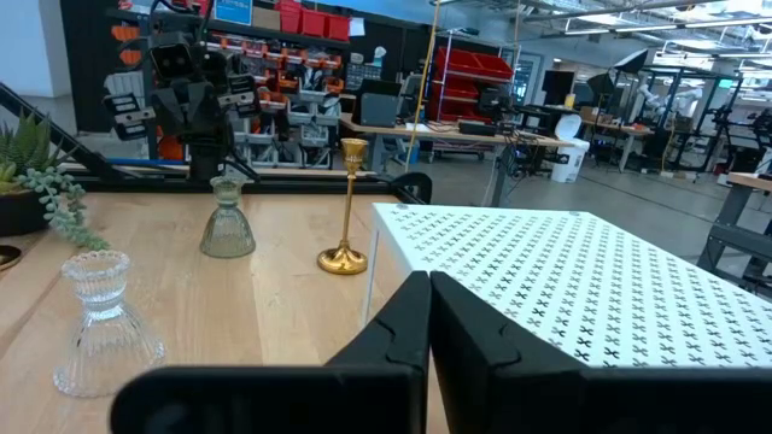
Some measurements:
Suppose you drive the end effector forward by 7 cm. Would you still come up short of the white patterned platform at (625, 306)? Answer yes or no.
yes
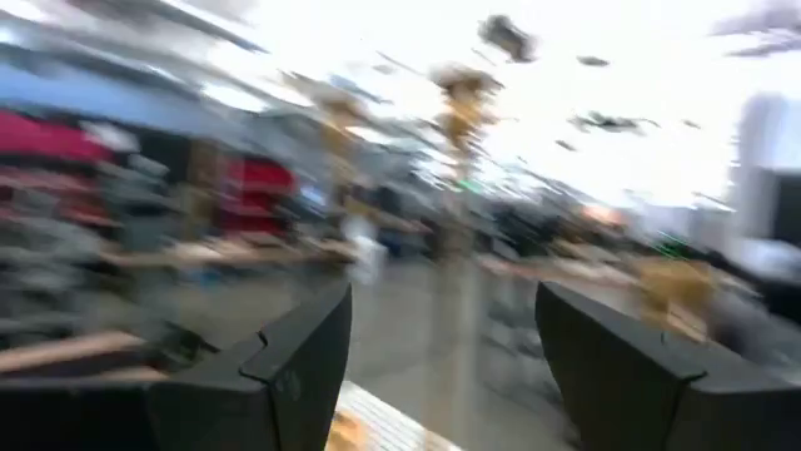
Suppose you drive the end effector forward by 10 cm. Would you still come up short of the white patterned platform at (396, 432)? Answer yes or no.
yes
